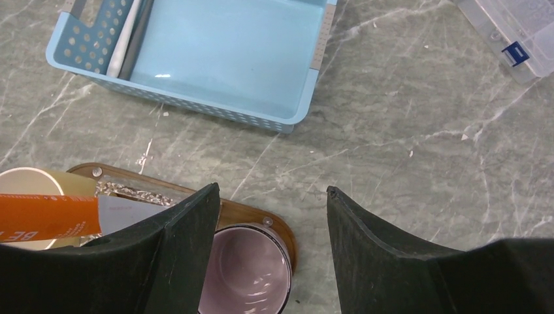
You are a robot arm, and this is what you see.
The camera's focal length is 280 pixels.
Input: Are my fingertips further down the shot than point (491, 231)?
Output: No.
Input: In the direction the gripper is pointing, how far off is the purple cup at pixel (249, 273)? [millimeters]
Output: Approx. 21 millimeters.
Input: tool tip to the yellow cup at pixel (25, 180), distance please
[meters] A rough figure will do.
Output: About 0.25 meters.
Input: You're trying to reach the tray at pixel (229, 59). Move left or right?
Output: Easy: left.
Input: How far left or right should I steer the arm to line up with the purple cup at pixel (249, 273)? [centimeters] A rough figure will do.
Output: It comes to 3 centimeters to the left.
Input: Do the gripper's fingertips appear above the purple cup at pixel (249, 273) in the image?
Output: Yes.
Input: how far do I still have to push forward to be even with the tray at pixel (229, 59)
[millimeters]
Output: Estimated 271 millimeters.
